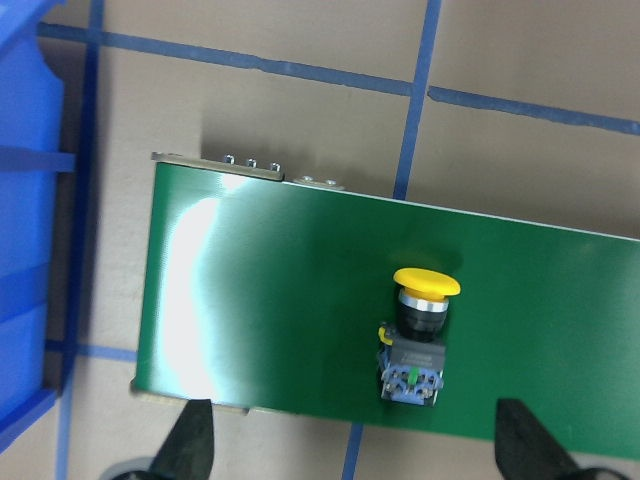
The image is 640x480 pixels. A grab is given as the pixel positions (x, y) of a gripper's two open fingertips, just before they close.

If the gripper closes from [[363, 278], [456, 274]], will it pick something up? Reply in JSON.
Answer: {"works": false, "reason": "slips"}

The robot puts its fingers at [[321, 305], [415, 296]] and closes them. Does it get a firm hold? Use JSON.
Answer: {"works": false, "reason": "finger_hits_object"}

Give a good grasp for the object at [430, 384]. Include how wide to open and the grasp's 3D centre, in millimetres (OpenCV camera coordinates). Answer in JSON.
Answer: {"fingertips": [[364, 332], [459, 344]], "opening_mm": 61, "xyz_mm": [56, 64, 295]}

